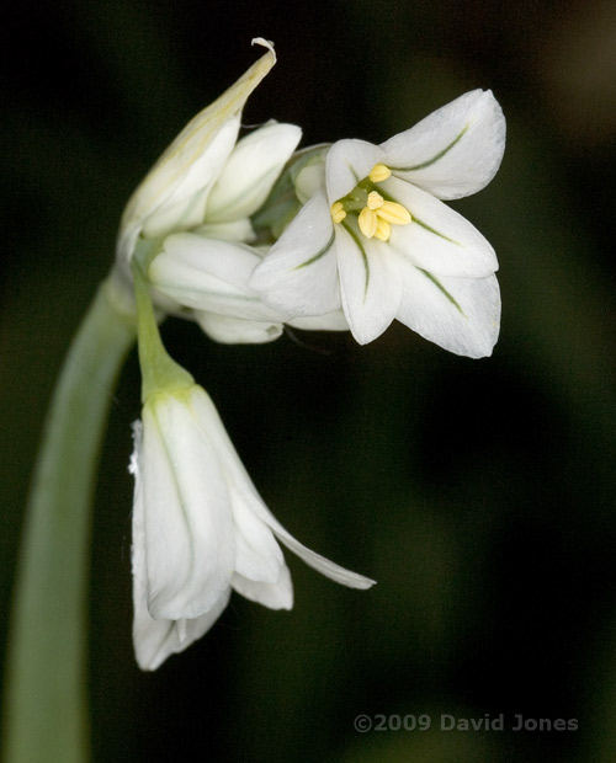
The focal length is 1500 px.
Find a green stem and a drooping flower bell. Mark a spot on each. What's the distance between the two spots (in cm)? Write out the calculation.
Green stem: at (153, 343), depth ≈ 9.6 cm
Drooping flower bell: at (197, 510), depth ≈ 9.2 cm
Gap across the image ≈ 1.1 cm
Depth gap = 9.6 - 9.2 = 0.4 cm
Straight-line distance = √(gap across the image² + depth gap²) = √(1.1² + 0.4²) = 1.2 cm
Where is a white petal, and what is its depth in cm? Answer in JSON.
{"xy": [182, 511], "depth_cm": 9.2}
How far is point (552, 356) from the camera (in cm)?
13.2
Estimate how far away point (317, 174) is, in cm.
9.4
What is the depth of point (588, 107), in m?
0.137
